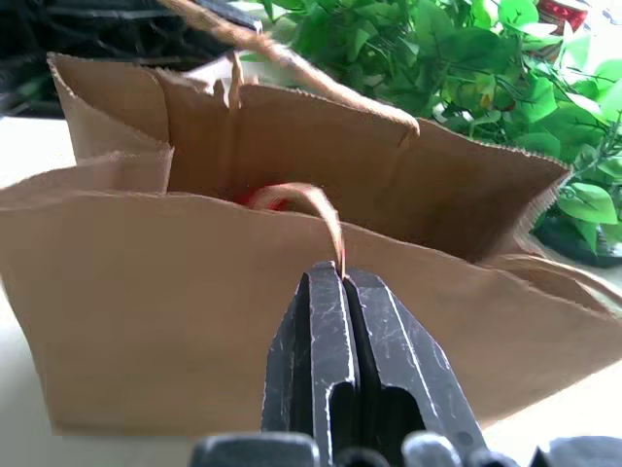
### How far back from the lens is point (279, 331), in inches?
2.8 inches.

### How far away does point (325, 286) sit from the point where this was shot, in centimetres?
7.7 centimetres.

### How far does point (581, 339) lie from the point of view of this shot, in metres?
0.123 metres.

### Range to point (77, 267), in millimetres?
95 millimetres.

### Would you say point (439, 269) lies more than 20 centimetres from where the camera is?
No.

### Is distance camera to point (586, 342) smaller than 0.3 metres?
Yes.

